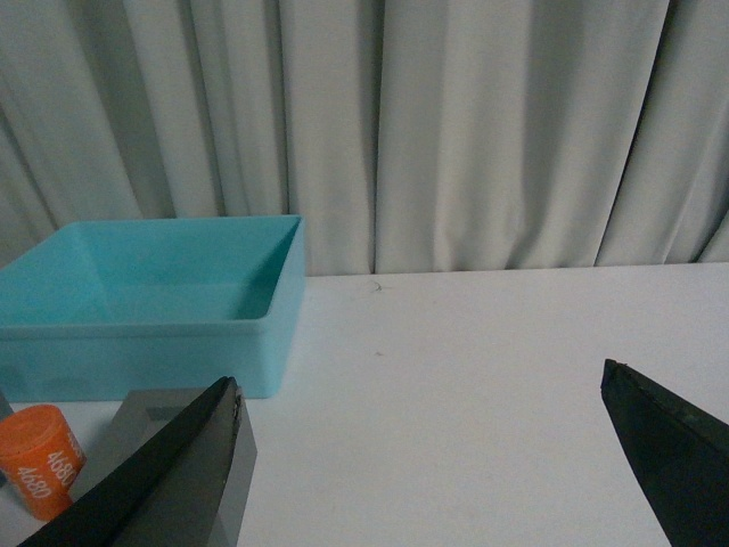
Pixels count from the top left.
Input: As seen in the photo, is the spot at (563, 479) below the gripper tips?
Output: yes
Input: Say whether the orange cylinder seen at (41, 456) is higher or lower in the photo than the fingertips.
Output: lower
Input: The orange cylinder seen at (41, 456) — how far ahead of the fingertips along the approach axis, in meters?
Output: 0.136 meters
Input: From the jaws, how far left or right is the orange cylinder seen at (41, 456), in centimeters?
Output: 23.8 centimeters left
